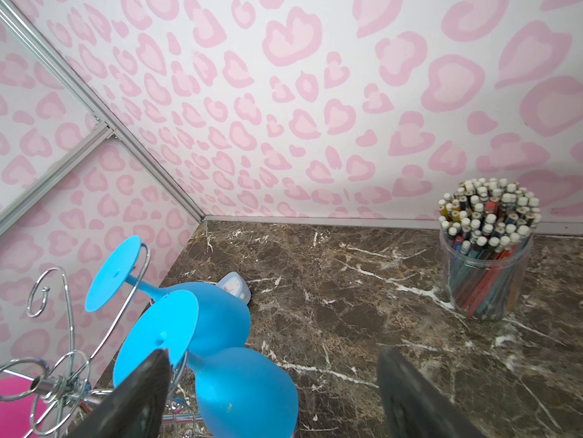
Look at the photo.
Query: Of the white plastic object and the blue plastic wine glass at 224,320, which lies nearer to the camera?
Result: the blue plastic wine glass
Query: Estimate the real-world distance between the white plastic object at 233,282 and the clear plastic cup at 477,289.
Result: 0.453 m
